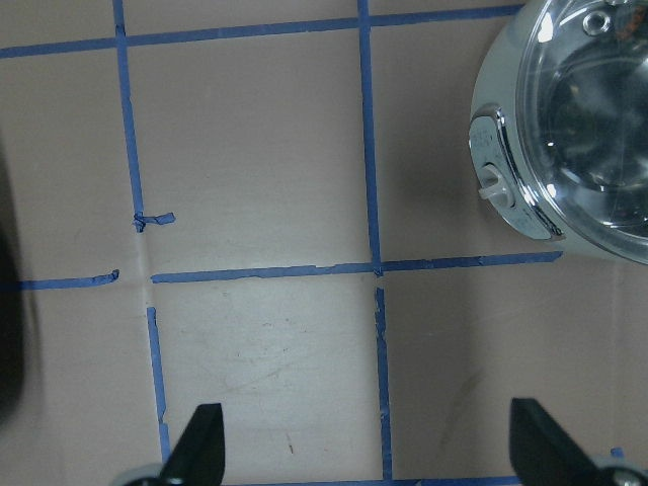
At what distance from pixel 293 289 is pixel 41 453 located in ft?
1.121

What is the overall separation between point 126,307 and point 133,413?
0.118 metres

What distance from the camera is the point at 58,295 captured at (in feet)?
1.625

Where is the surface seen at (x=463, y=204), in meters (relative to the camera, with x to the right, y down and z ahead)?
(0.133, -0.038, 0.463)

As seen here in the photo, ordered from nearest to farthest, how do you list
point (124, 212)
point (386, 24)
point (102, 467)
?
point (386, 24), point (124, 212), point (102, 467)

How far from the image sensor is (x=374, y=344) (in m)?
0.485

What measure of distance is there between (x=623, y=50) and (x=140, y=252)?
45.4cm

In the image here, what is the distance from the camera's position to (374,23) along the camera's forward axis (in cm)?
44.7

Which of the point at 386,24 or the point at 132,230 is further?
the point at 132,230

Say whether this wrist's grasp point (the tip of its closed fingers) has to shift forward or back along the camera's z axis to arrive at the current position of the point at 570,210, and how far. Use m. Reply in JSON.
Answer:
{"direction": "forward", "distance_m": 0.168}

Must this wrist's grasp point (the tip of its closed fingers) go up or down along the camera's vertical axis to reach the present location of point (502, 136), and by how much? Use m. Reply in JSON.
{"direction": "up", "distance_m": 0.135}

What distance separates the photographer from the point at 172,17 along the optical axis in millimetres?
455

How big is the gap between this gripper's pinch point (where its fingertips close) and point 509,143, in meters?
0.247

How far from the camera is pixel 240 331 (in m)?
0.490

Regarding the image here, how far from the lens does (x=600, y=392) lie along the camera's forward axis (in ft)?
1.569

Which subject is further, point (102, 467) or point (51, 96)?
point (102, 467)

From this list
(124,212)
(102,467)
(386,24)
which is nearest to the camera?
(386,24)

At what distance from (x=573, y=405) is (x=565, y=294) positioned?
11.8 cm

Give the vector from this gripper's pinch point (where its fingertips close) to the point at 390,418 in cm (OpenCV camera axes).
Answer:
(5.3, 12.8, 33.3)

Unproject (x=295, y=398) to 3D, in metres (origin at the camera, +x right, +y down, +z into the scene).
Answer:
(-0.035, 0.166, 0.496)

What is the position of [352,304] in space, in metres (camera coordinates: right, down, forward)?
(0.025, 0.064, 0.481)

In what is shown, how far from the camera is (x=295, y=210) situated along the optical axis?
47.2cm

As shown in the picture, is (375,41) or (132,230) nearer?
(375,41)

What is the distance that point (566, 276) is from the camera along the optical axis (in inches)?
18.35

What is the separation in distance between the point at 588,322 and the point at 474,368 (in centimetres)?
12.2

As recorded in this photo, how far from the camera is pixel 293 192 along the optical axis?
0.470 metres

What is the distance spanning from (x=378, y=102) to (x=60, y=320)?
402 mm
